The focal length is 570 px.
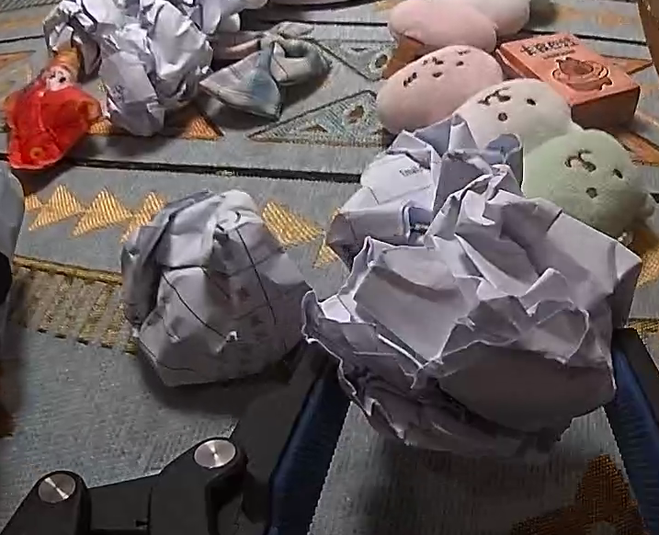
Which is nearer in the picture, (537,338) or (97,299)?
(537,338)

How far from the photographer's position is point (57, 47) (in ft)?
0.889

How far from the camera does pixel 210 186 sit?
0.725 ft

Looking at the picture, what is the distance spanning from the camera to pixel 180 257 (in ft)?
0.509

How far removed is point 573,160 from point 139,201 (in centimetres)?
16.4

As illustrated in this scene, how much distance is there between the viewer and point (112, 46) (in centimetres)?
22.8

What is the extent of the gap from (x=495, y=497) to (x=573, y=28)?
25.4 centimetres

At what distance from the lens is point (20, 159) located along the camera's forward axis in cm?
23.9

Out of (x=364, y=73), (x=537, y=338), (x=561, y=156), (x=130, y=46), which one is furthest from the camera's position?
(x=364, y=73)

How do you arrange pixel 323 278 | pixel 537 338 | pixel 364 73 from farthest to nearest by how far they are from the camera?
1. pixel 364 73
2. pixel 323 278
3. pixel 537 338

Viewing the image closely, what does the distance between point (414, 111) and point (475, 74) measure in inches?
1.09

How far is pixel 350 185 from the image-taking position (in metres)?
0.211

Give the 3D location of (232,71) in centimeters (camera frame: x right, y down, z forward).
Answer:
(-4.7, -8.7, 24.6)

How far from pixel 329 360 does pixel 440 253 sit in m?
0.031

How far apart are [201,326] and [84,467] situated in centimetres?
5.9

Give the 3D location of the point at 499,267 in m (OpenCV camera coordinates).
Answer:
(0.029, 0.000, 0.093)

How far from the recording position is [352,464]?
0.467 feet

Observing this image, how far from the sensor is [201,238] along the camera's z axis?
156mm

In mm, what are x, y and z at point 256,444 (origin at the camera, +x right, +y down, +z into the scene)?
(-13, 29, 89)

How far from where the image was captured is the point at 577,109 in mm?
198

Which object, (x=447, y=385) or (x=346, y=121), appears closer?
(x=447, y=385)

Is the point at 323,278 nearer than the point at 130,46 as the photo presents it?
Yes

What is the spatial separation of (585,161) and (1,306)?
0.192 m
